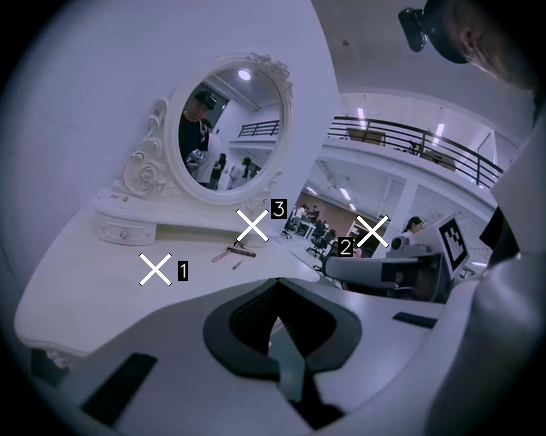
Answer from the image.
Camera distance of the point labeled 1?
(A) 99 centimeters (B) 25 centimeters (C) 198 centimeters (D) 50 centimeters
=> B
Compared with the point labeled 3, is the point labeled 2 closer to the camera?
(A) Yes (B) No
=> B
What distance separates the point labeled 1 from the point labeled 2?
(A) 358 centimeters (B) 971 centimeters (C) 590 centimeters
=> C
